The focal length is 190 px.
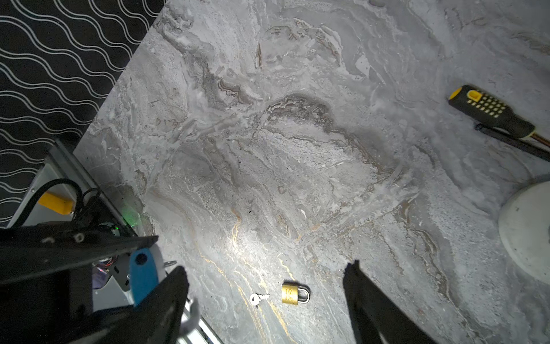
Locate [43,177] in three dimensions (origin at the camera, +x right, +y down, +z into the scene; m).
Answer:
(-0.556, 0.023, 0.482)

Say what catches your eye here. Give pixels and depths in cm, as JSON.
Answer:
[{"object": "small key", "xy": [258, 298], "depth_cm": 31.1}, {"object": "screwdriver", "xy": [490, 111], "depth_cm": 24.3}, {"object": "brass padlock", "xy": [292, 293], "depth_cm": 28.9}]

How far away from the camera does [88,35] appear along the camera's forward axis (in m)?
0.431

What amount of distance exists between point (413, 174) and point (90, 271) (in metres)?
0.388

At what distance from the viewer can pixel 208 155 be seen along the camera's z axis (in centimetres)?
37.1

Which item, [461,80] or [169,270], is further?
[169,270]

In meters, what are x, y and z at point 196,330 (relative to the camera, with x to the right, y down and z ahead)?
(-0.118, 0.264, 0.331)

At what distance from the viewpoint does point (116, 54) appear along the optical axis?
49.1cm

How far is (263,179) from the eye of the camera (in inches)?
13.21

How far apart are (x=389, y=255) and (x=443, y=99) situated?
22.6cm

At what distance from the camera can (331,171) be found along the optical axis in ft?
1.011

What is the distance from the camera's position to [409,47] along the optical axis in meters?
0.301

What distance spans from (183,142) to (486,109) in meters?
0.470

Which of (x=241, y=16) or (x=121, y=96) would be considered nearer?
(x=241, y=16)

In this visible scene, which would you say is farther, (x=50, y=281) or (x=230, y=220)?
(x=230, y=220)

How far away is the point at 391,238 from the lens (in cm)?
27.4

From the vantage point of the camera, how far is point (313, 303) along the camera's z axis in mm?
290

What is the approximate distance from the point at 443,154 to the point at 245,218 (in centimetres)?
31.1
